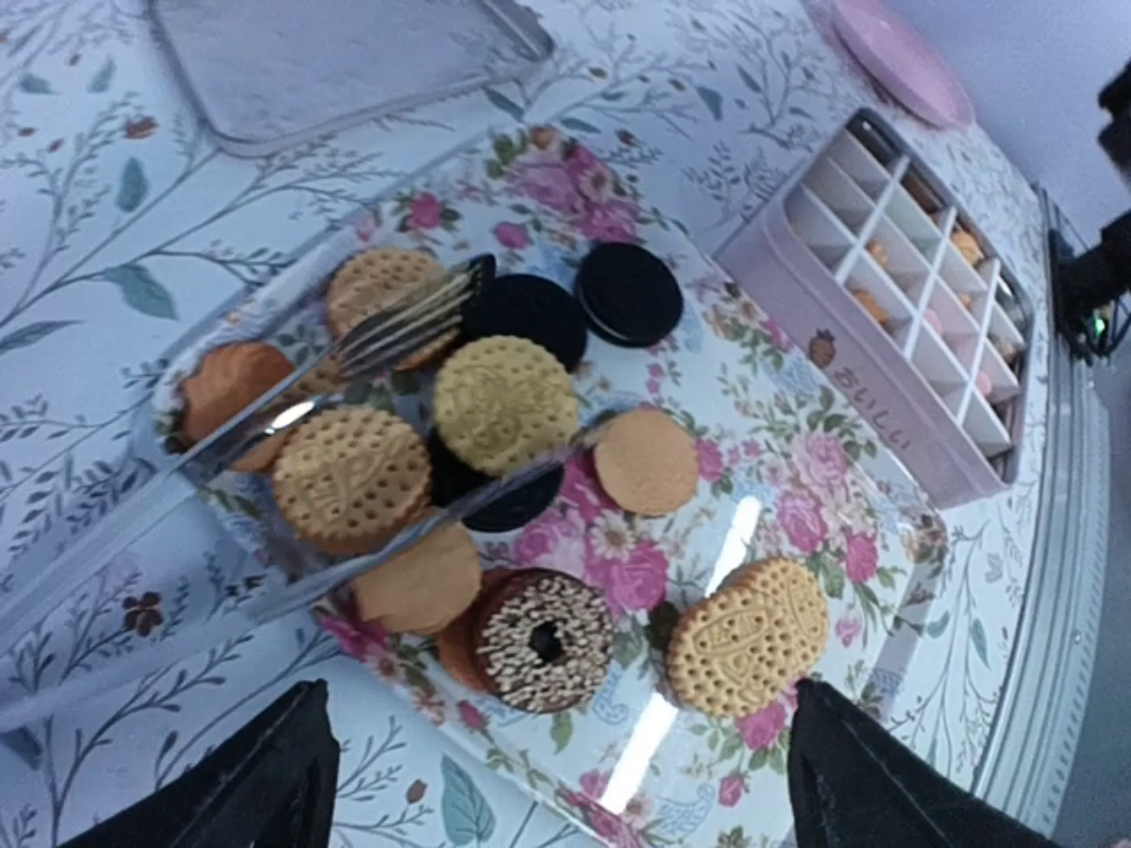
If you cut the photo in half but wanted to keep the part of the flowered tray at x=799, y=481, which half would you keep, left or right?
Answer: right
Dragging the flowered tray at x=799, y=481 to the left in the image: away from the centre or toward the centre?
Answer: toward the centre
